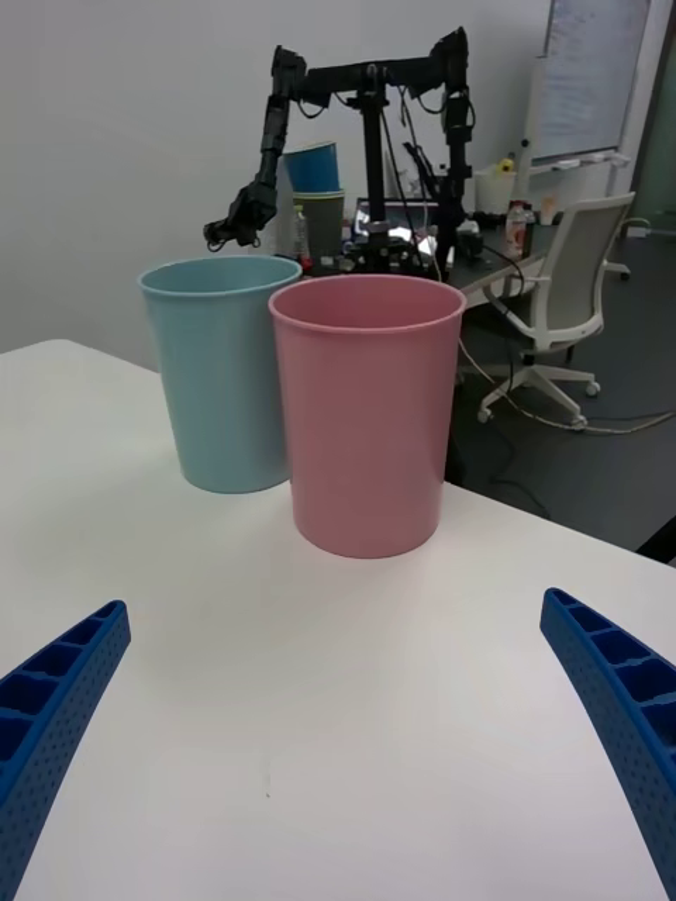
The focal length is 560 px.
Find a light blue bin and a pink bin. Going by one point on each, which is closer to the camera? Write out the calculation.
Light blue bin: pixel (217, 373), depth ≈ 53.1 cm
Pink bin: pixel (366, 416), depth ≈ 43.1 cm
Compare the depths: 43.1 < 53.1
Closer to the camera: pink bin
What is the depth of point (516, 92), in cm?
325.1
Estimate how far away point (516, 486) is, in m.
2.077
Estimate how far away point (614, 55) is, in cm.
350.3
